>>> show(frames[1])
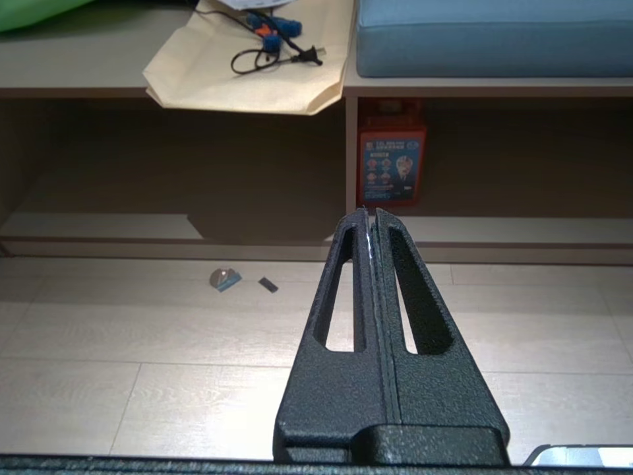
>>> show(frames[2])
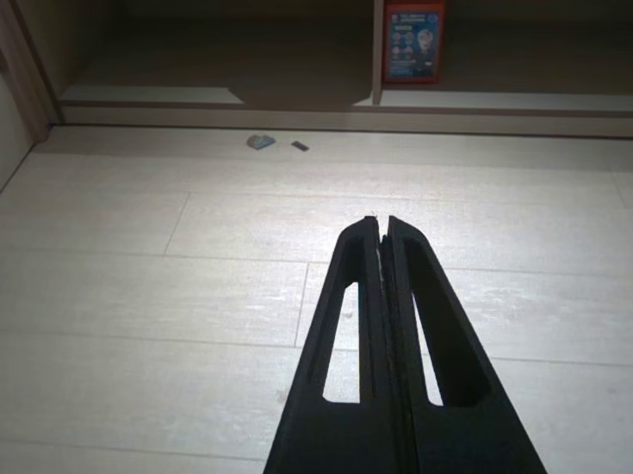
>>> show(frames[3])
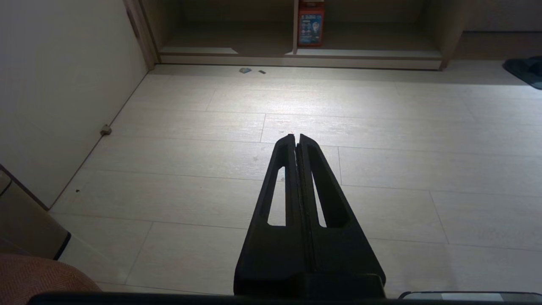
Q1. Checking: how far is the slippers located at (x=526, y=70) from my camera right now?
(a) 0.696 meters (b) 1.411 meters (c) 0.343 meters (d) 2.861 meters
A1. (b) 1.411 meters

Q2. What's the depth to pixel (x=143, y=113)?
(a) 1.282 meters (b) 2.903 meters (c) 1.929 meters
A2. (a) 1.282 meters

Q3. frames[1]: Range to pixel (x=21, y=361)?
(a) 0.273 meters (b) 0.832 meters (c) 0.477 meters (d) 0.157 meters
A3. (b) 0.832 meters

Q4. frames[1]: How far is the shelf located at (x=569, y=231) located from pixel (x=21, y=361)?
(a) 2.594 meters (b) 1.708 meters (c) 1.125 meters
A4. (c) 1.125 meters

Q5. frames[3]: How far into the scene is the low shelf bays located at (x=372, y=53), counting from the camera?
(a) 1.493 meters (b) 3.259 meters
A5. (a) 1.493 meters

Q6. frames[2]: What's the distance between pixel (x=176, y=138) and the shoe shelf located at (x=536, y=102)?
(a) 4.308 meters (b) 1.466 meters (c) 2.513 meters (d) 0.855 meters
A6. (d) 0.855 meters

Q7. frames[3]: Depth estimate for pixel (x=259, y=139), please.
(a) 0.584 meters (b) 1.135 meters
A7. (b) 1.135 meters

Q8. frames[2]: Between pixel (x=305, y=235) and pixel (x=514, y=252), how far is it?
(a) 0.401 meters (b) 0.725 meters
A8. (a) 0.401 meters

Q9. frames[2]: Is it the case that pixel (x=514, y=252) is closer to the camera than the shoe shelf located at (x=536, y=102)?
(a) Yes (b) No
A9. (a) Yes

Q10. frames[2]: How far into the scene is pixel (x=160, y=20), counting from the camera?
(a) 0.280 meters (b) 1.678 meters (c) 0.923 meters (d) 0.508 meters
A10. (b) 1.678 meters

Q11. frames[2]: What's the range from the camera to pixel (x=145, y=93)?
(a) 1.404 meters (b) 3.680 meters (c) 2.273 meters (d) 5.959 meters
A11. (a) 1.404 meters

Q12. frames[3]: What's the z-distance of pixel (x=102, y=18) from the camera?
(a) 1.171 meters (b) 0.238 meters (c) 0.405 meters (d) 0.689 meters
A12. (a) 1.171 meters

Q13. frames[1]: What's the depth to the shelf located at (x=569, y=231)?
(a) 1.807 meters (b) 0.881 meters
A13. (b) 0.881 meters

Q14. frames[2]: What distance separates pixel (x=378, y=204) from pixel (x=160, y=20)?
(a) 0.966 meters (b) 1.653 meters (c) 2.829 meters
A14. (a) 0.966 meters

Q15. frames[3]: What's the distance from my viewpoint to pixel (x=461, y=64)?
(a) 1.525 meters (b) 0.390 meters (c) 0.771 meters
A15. (a) 1.525 meters

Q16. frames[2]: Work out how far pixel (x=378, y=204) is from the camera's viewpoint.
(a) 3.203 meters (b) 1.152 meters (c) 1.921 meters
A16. (b) 1.152 meters

